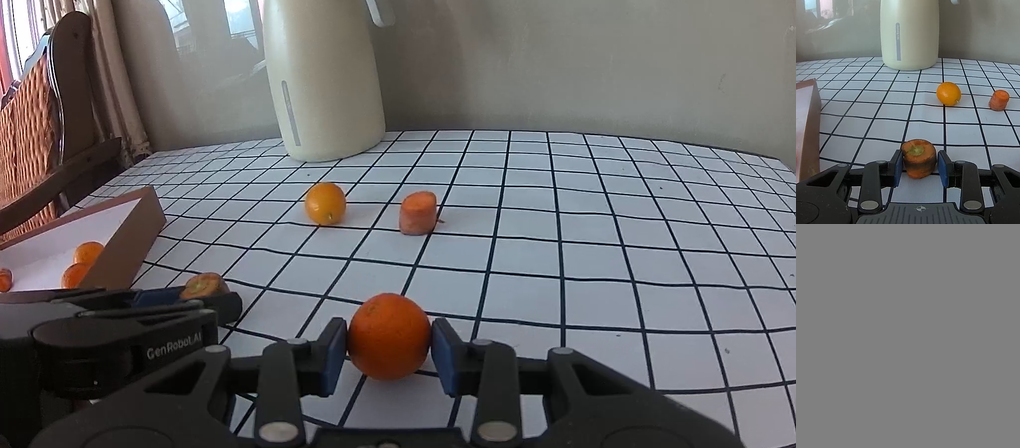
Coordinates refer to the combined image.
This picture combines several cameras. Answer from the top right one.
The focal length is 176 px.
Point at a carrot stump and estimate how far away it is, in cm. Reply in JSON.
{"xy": [919, 161], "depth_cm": 13.7}
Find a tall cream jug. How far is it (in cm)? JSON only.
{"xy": [909, 13], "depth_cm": 30.3}
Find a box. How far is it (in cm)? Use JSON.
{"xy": [812, 128], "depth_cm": 16.7}
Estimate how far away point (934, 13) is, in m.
0.326
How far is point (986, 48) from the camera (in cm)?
45.5
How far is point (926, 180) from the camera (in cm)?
15.2
